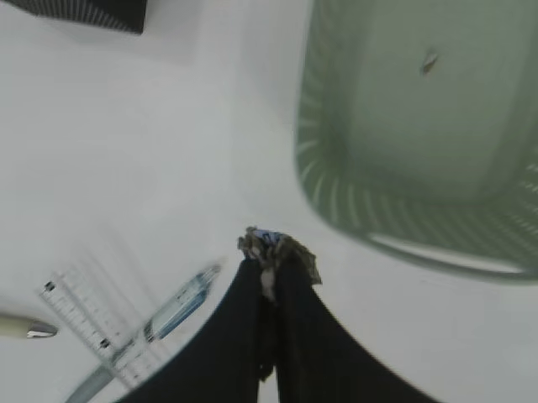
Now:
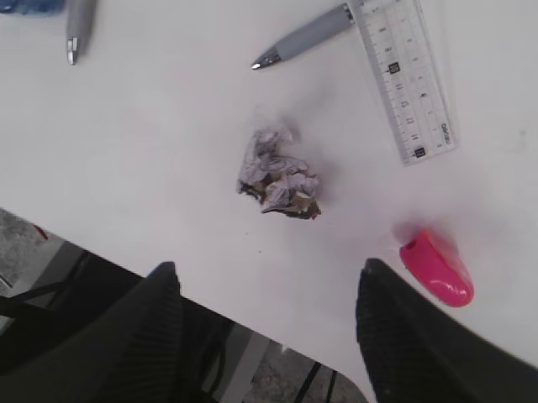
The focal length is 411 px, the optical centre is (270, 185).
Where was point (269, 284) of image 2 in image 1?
out of view
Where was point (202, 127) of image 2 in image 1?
out of view
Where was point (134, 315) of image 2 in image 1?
on the gripper
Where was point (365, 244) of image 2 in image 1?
out of view
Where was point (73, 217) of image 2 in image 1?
out of view
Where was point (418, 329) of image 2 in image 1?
on the gripper
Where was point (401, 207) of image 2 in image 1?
out of view
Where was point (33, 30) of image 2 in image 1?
out of view
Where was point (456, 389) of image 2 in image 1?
on the gripper
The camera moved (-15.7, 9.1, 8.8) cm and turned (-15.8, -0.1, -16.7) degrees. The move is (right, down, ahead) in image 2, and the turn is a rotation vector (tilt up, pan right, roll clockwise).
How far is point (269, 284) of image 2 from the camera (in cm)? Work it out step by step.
Match in image 1: out of view, so can't triangulate
Depth by eye ≈ 27.3 cm
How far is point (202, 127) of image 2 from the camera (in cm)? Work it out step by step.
Match in image 1: out of view, so can't triangulate
Depth by eye ≈ 24.3 cm
